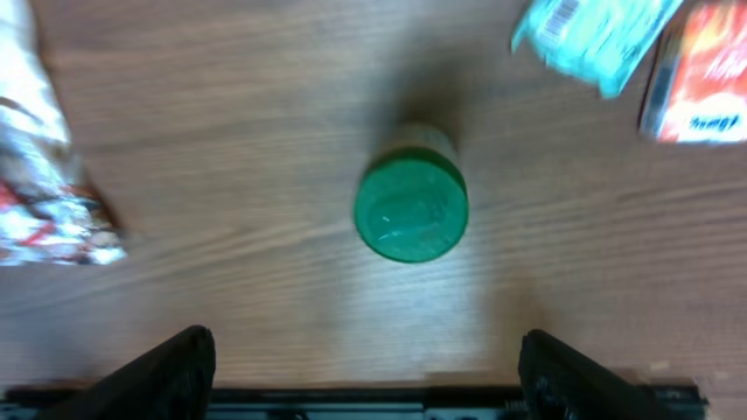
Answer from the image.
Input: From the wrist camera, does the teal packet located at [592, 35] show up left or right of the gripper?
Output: right
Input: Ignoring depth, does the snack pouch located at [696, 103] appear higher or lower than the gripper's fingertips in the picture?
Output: higher
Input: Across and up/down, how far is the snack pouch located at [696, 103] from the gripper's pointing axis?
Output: right by 7.5 in, then up by 1.4 in
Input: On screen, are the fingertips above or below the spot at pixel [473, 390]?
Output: above
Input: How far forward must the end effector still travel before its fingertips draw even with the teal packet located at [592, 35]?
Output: approx. 6.6 in
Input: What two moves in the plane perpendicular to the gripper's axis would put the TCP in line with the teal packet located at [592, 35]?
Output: right by 5.0 in, then up by 2.8 in
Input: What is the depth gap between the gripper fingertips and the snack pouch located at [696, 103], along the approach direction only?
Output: approx. 6.1 in
